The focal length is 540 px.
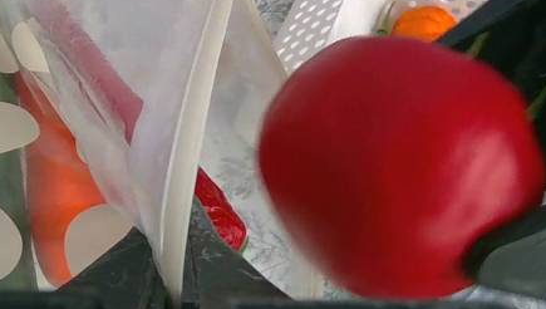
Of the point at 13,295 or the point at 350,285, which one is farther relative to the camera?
the point at 350,285

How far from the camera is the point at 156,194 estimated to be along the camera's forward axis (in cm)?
10.6

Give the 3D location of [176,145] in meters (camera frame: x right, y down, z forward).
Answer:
(-0.020, -0.002, 0.107)

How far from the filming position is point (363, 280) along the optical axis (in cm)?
13.9

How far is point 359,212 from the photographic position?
0.132 m

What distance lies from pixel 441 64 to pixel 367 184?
0.035 meters

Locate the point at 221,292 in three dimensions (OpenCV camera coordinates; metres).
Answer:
(-0.008, 0.021, 0.082)

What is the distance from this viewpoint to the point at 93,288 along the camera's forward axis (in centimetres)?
7.9

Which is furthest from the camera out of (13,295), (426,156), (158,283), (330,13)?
(330,13)

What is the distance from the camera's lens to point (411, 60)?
138mm

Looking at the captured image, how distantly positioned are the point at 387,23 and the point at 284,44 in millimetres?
186

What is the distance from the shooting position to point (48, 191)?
19.7 centimetres

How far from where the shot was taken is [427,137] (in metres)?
0.129

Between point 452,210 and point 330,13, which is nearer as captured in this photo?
point 452,210

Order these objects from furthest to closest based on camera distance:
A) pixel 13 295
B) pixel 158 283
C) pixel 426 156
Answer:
pixel 426 156 → pixel 158 283 → pixel 13 295

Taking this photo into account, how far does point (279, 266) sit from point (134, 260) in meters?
0.333

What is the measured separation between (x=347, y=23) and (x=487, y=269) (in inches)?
17.28

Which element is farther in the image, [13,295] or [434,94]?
[434,94]

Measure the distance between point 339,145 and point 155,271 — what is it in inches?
2.36

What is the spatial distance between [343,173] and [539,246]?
0.048 metres

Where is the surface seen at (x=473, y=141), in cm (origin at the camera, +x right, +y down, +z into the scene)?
(4.4, -0.3, 12.9)

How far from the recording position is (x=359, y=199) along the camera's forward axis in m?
0.131

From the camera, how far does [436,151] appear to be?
0.128 metres
